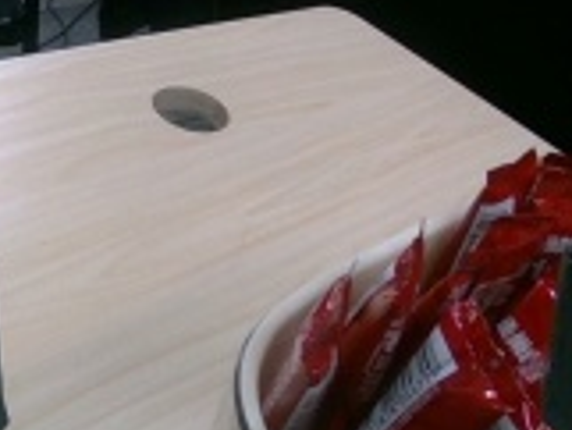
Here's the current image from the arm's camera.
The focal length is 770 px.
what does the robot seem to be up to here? it looks like it's picking from or placing things into a container of snack-like packets, though nothing is clearly being held.
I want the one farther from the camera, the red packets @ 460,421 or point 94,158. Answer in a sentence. In this photo, of the red packets @ 460,421 and point 94,158, the more distant one is point 94,158.
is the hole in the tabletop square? no, it's rounded
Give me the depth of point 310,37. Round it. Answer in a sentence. The depth of point 310,37 is 62 centimetres.
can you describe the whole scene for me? a pale wooden table with a rounded corner and a hole in it fills most of the view. at the lower right there's a whitish container packed with shiny red wrappers, some with white labels or barcodes. the background past the table is mostly dark.
